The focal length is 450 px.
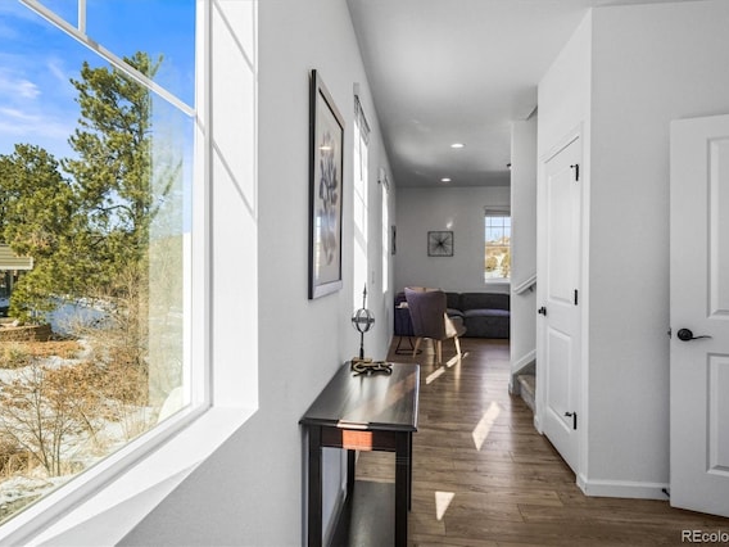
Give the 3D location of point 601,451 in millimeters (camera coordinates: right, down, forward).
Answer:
(1293, 973, 2502)

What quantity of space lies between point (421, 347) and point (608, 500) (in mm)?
4308

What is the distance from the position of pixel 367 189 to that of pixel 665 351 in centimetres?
223

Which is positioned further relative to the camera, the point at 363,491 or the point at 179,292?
the point at 363,491

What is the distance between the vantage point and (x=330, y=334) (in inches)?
80.6

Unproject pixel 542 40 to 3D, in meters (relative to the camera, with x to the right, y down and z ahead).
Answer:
(1.12, -1.47, 2.89)

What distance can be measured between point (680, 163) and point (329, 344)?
197cm

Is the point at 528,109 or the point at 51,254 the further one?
the point at 528,109

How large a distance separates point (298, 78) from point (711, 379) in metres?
2.37

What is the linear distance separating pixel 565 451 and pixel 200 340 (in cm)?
258

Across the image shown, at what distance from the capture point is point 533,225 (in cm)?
454

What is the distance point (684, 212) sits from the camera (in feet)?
7.54

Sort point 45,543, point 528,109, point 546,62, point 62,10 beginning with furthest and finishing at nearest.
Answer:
point 528,109 → point 546,62 → point 62,10 → point 45,543

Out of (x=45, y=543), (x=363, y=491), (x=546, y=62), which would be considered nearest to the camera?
(x=45, y=543)

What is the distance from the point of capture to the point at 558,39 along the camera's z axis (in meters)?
2.87

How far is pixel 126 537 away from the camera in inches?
24.5

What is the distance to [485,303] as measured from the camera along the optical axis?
8139 mm

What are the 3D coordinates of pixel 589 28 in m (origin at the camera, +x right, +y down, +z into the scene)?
(1.24, -1.35, 2.53)

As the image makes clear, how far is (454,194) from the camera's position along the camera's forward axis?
8.57m

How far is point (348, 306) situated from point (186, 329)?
1.57 metres

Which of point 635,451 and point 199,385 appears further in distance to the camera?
point 635,451

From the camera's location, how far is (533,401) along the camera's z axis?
3806mm

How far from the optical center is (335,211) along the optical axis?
6.96ft
